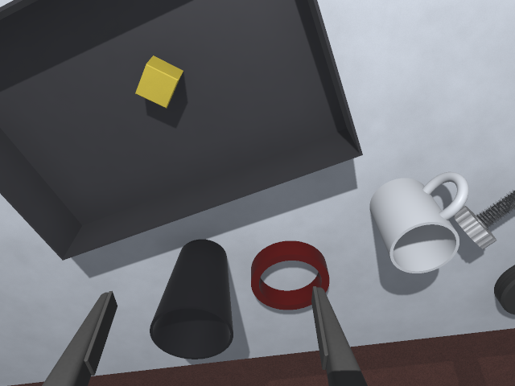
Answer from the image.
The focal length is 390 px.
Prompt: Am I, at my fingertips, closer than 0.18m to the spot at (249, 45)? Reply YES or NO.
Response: NO

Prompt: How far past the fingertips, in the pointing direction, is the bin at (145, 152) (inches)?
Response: That'd be 10.5in.

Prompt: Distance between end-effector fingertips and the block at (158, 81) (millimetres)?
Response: Distance is 252mm.

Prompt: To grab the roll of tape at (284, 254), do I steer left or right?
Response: Pretty sure it's right.

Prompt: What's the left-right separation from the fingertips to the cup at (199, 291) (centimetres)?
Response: 4.0cm to the left, roughly.

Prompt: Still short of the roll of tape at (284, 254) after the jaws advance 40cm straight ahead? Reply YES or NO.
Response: NO

